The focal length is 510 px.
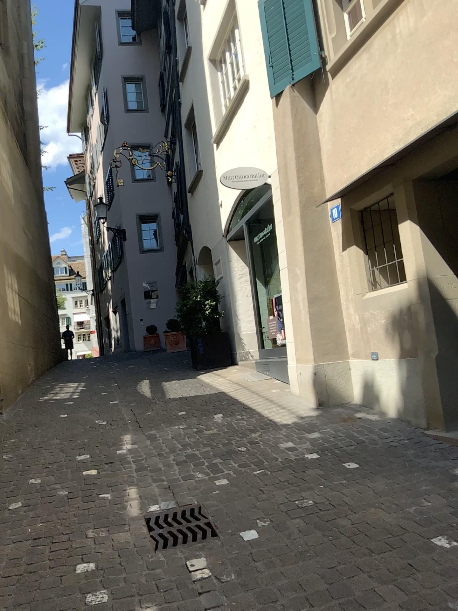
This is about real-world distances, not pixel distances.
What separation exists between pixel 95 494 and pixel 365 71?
4417 mm

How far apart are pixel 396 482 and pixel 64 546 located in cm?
205

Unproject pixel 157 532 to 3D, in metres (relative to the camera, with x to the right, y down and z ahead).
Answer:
(-0.42, 1.32, 2.94)

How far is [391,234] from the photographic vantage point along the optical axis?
188 inches

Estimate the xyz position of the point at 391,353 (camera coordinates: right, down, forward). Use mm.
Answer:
(1502, 461, 4734)

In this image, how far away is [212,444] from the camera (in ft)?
14.6

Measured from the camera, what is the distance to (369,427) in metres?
4.50

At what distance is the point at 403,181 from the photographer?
4.48 meters

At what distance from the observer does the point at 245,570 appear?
2.48m

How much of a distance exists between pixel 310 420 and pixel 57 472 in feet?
7.74

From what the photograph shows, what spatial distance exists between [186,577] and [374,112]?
4120 mm

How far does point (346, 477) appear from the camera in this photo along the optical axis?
3.44 m

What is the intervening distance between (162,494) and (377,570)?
1.61m

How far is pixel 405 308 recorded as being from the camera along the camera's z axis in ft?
14.7

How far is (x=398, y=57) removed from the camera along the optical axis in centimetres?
437

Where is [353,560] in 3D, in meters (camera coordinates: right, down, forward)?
(0.59, 1.23, 2.44)

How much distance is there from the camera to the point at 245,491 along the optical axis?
11.1 ft
